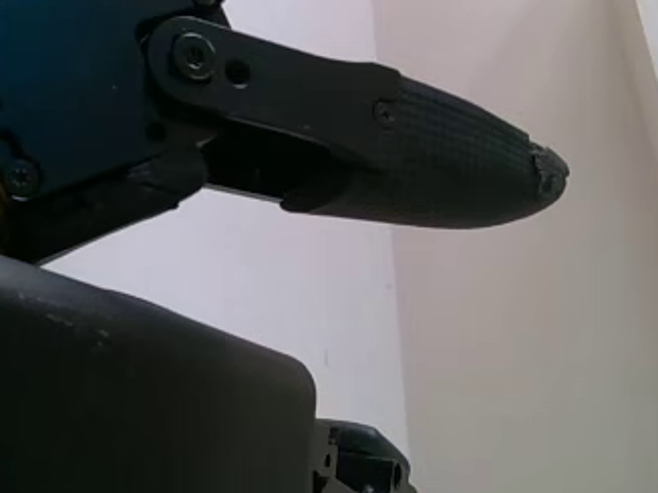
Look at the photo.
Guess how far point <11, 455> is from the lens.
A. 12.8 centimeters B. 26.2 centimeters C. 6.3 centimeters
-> C.
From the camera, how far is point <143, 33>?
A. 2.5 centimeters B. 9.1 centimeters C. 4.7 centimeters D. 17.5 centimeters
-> B.
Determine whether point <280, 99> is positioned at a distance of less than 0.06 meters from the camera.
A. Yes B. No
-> B.
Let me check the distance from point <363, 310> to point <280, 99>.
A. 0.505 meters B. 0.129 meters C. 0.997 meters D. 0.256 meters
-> A.
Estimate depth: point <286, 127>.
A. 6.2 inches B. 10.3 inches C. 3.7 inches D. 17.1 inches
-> C.
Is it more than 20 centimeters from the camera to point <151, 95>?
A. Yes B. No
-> B.
